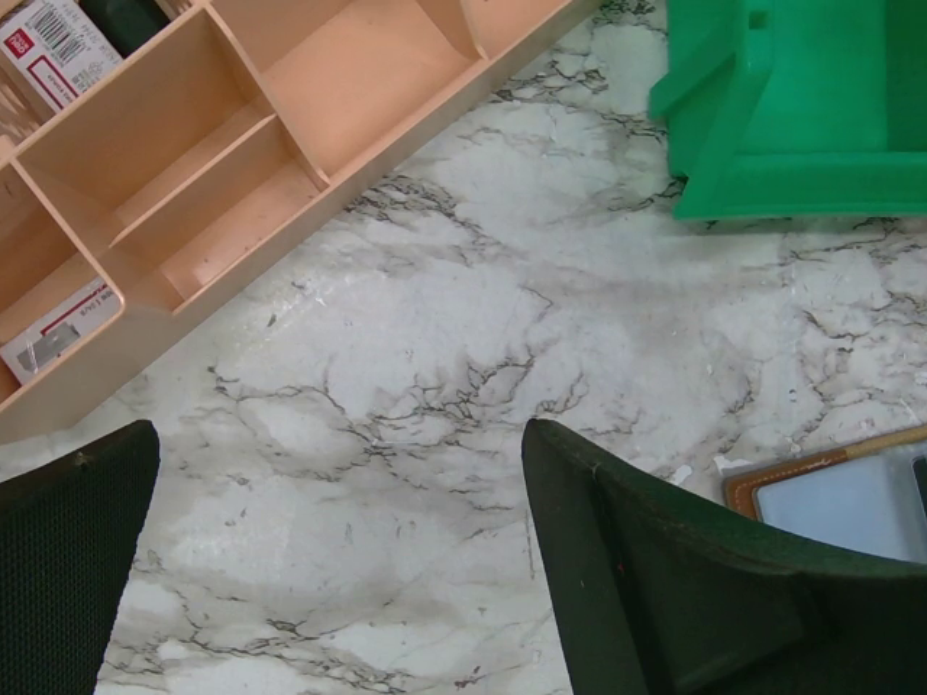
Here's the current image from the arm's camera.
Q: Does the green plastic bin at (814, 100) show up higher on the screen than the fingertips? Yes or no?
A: Yes.
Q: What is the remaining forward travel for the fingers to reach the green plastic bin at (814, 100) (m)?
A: Around 0.189 m to go.
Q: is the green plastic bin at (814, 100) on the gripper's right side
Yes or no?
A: Yes
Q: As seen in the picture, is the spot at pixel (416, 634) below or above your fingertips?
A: The spot at pixel (416, 634) appears below the fingertips in the picture.
